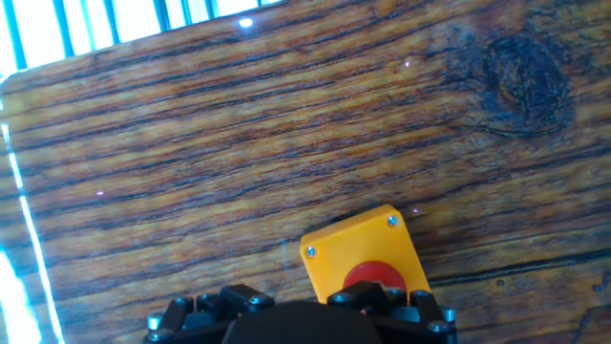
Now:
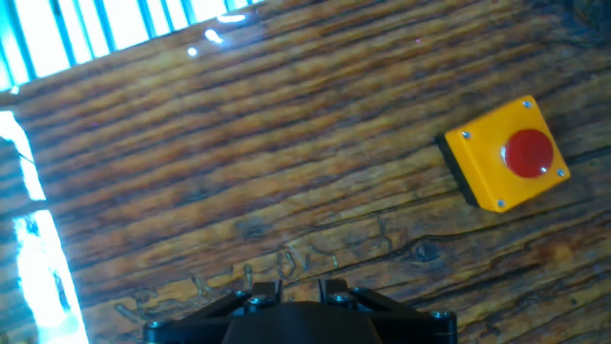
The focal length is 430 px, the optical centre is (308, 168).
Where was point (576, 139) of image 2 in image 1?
[482, 251]
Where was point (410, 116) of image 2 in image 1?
[277, 202]
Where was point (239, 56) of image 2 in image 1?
[74, 113]
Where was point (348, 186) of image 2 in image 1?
[194, 280]
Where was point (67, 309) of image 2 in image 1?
out of view
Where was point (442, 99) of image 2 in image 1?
[318, 186]
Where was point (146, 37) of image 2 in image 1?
out of view
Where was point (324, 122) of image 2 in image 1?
[170, 200]
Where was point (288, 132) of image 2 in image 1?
[127, 208]
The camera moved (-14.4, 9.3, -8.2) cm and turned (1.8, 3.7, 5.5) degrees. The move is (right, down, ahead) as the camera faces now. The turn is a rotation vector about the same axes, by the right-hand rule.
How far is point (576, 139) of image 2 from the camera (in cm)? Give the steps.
In image 1: (482, 251)
Lens distortion: small
Without the rotation = (482, 251) rotated by (-1.8, -3.7, -5.5) degrees = (459, 247)
Shift in x = 459 - 576 = -117 px
Pixels from centre = 459 - 308 = 151 px
Depth = (focal length · move right - pixels from centre · move ahead) / shift = (430 · (-14.4) - 151 · (-8.2)) / (-117) = (-6192 - (-1238.2)) / (-117) = -4953.8 / (-117) = 42.3 cm
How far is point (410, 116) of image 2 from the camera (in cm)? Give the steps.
In image 1: (277, 202)
Lens distortion: small
Without the rotation = (277, 202) rotated by (-1.8, -3.7, -5.5) degrees = (253, 220)
Shift in x = 253 - 410 = -157 px
Pixels from centre = 253 - 308 = -55 px
Depth = (focal length · move right - pixels from centre · move ahead) / shift = (430 · (-14.4) - (-55) · (-8.2)) / (-157) = (-6192 - 451) / (-157) = -6643 / (-157) = 42.3 cm
